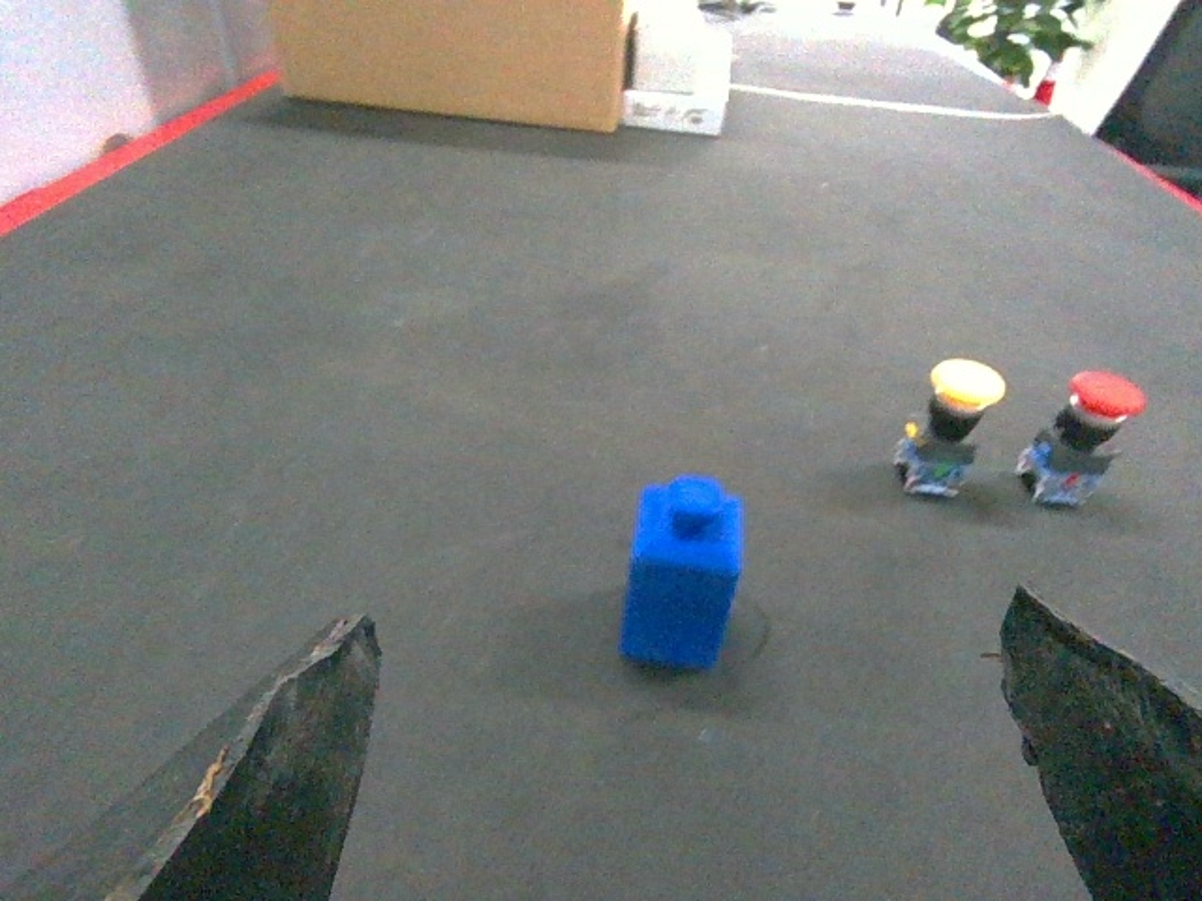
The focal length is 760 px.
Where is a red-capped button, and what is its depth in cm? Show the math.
Position in the image: (1109, 395)
Edge pixels: (1075, 395), (1144, 395)
Span in pixels = 1144 − 1075 = 69 px
Real span ≈ 3.9 cm
Distance = focal length × real span ÷ span in pixels = 760 × 3.9 ÷ 69 = 43.0 cm
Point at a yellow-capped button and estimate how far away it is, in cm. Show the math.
Position in the image: (966, 383)
Edge pixels: (933, 372), (1002, 395)
Span in pixels = √((1002 − 933)² + (395 − 372)²) = 73 px
Real span ≈ 3.9 cm
Distance = focal length × real span ÷ span in pixels = 760 × 3.9 ÷ 73 = 40.6 cm
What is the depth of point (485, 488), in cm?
44.8
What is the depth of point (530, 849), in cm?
29.2
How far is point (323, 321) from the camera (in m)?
0.58
